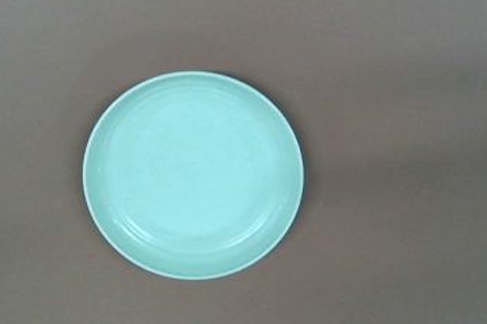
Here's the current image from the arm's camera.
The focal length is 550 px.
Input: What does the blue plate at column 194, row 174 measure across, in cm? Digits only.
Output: 19.9
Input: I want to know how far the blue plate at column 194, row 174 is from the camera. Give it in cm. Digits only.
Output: 52.0
